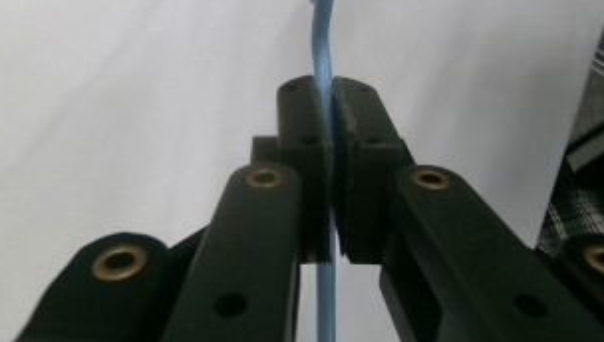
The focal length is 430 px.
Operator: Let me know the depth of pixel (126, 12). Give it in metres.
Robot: approx. 0.30 m
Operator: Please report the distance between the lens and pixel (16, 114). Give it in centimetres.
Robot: approx. 26 cm
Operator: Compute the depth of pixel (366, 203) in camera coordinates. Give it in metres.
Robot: approx. 0.09 m
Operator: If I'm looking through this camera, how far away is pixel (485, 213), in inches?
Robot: approx. 3 in
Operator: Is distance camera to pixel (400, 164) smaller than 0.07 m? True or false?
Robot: false
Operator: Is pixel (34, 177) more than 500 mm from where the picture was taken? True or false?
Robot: false
